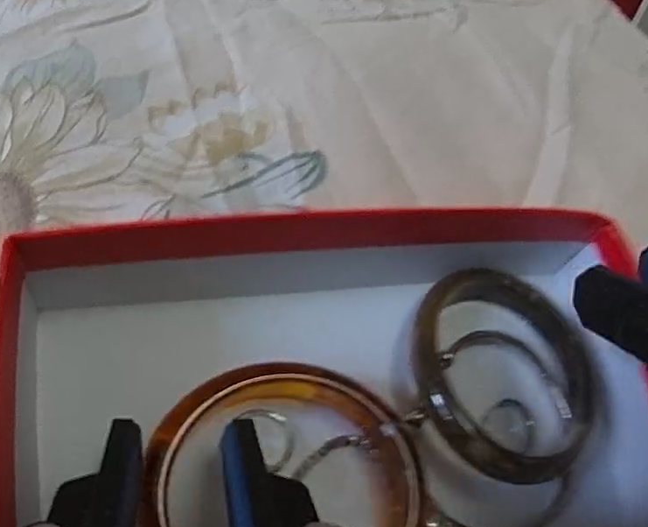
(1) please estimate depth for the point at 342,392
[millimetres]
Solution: 146 mm
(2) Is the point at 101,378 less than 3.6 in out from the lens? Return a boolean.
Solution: False
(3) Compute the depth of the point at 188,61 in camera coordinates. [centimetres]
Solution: 21.7 cm
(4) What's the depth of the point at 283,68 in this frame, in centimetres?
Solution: 22.7 cm
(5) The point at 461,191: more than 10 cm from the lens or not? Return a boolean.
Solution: True
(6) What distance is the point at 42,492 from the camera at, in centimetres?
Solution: 11.3 cm
